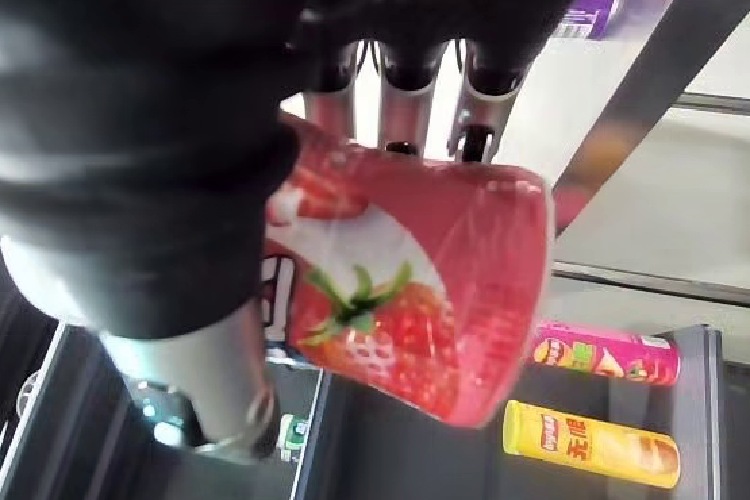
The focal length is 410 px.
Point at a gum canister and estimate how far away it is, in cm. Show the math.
Position in the image: (539, 433)
Opposite edges: (586, 469), (597, 421)
Size in pixels = sqrt((597 - 586)^2 + (469 - 421)^2) = 49 px
True size ≈ 6.8 cm
Distance from the camera = focal length * true size / size in pixels = 410 * 6.8 / 49 = 56.9 cm
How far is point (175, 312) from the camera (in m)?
0.064
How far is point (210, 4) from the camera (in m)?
0.045
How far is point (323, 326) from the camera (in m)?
0.094
